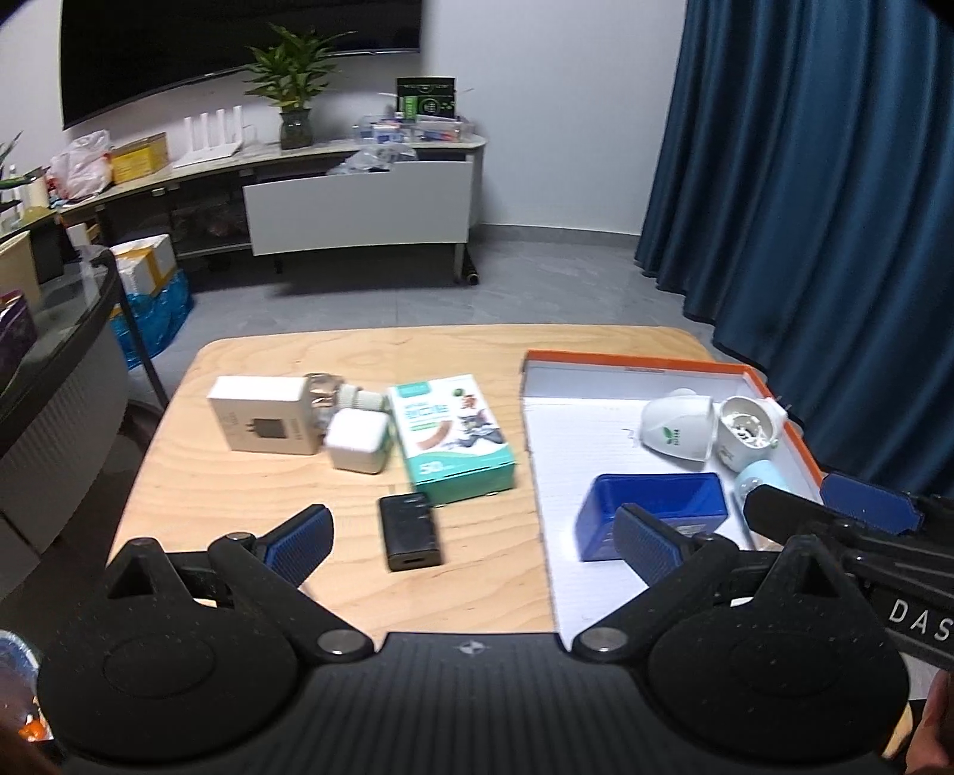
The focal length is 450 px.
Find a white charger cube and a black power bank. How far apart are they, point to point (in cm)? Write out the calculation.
White charger cube: pixel (358, 442), depth: about 29.8 cm
Black power bank: pixel (412, 531), depth: about 25.6 cm
Gap in the image plane: about 6.5 cm
Depth gap = 29.8 - 25.6 = 4.2 cm
Distance = sqrt(gap in the image plane^2 + depth gap^2) = sqrt(6.5^2 + 4.2^2) = 7.7 cm
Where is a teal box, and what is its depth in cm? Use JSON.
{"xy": [454, 442], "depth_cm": 29.6}
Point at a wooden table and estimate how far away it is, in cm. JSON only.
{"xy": [197, 477], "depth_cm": 29.3}
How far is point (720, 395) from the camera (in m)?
0.374
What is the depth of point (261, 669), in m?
0.048
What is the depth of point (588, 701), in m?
0.047
